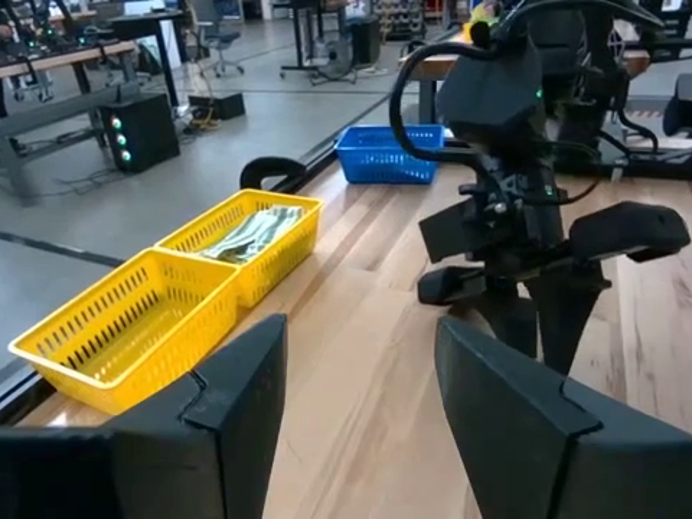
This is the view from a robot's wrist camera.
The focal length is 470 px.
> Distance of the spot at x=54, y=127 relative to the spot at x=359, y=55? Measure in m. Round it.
3.2
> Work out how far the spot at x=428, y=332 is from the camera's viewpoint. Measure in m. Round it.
0.4
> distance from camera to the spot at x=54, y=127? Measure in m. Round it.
3.6
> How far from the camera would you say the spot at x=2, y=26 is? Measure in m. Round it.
2.9
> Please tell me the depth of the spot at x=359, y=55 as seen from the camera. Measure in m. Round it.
5.2
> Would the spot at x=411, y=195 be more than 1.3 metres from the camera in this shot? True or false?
False.
